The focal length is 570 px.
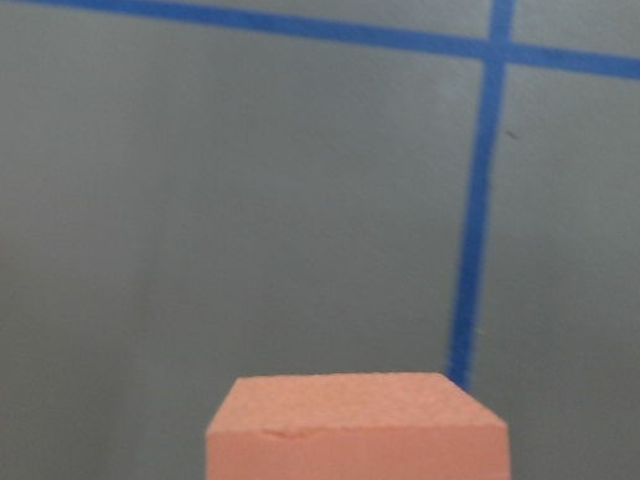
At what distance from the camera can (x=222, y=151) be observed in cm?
27.8

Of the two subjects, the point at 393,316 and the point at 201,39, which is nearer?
the point at 393,316

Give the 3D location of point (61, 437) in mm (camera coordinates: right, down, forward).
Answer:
(-122, 93, 268)

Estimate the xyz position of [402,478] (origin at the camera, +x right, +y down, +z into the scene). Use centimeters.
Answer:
(1.5, 4.3, 10.6)

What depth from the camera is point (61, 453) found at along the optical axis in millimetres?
267

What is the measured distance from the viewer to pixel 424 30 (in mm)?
277

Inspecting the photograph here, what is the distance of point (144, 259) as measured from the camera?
0.274m

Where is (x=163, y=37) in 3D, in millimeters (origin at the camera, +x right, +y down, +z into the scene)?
(-81, -104, 288)

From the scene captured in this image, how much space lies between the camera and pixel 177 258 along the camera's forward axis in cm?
27.3

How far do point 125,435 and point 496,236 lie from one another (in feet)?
0.635

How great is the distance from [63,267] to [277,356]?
0.374 ft

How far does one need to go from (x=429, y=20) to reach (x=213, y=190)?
13.4cm

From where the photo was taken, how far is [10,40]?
0.295 metres

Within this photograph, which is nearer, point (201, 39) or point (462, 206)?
point (462, 206)

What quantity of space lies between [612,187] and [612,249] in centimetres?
2.8

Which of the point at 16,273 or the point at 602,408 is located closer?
the point at 602,408

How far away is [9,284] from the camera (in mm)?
278

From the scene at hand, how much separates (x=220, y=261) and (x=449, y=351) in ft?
0.370

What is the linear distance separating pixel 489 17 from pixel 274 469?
24.3 centimetres

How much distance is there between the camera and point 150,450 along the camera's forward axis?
264 millimetres

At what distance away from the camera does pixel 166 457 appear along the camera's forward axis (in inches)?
10.34
